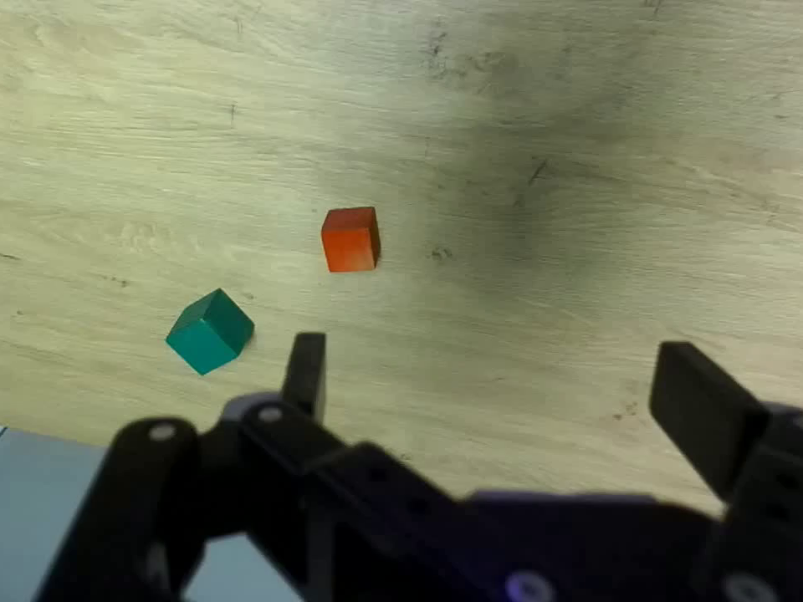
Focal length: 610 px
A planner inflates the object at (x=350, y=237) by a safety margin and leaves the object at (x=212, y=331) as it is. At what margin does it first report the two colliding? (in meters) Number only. 0.118
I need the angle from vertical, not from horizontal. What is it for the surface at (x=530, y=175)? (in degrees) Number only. 90
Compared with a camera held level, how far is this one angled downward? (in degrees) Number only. 54
